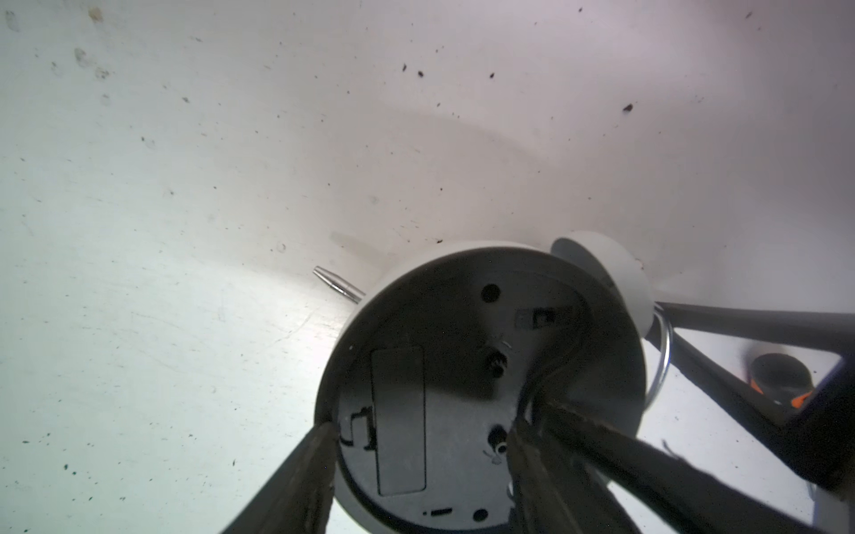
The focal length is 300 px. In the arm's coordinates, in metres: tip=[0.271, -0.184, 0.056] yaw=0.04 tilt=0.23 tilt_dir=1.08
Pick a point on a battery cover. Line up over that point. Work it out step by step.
Battery cover: at (399, 416)
Spot straight below the gripper: (421, 423)
Error right in the picture ≈ -0.007 m
Error up in the picture ≈ 0.003 m
Picture right, in the arm's axes = (cos(yaw), sin(yaw)) = (cos(0.04), sin(0.04)) = (0.999, 0.040)
Picture up, in the arm's axes = (-sin(yaw), cos(yaw)) = (-0.040, 0.999)
Move = error right × picture right + error up × picture up = -0.007 × (0.999, 0.040) + 0.003 × (-0.040, 0.999) = (-0.007, 0.003) m
Target = tip + move = (0.271, -0.184) + (-0.007, 0.003) = (0.264, -0.181) m
Length of the move = √((-0.007)² + 0.003²) = 0.008 m
Lined up already (within 0.02 m)? 0.008 < 0.02, so yes
